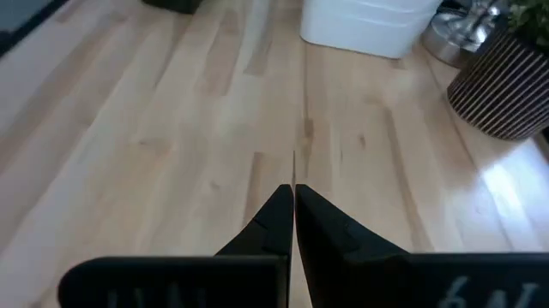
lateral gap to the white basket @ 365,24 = Right 12 cm.
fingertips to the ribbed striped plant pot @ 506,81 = 36 cm.
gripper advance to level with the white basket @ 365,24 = 35 cm.
